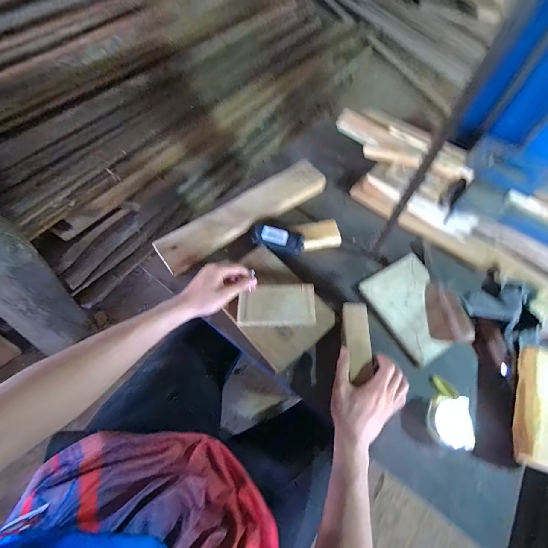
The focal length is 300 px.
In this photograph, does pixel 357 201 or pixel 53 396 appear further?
pixel 357 201

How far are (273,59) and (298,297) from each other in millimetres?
1578

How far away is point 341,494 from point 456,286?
0.423 metres

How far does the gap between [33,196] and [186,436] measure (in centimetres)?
111.0

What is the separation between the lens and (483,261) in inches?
25.69

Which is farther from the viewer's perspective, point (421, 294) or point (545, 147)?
point (545, 147)

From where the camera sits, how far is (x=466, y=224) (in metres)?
0.626

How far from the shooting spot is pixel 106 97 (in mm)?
1180

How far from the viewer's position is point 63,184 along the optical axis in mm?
1134

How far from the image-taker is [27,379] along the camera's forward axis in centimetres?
35.3

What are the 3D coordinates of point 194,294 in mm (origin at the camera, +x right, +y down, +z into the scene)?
(-126, 31, 480)

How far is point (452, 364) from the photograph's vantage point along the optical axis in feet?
1.716

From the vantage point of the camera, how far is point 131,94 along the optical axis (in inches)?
48.05

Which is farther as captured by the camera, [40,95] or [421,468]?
[40,95]

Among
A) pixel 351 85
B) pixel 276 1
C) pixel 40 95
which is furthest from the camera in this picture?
pixel 351 85

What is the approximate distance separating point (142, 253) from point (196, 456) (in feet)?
3.487

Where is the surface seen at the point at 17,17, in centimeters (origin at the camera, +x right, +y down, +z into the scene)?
(-84.2, -84.5, 98.5)

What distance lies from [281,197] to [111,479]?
53.8cm

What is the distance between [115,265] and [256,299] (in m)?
0.971

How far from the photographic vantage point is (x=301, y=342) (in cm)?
51.7

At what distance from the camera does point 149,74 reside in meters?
1.243

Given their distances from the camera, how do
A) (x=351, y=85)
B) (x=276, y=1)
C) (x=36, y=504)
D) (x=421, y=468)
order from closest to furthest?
(x=36, y=504) → (x=421, y=468) → (x=276, y=1) → (x=351, y=85)

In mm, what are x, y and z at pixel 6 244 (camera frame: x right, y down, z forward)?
(-934, -106, 1055)
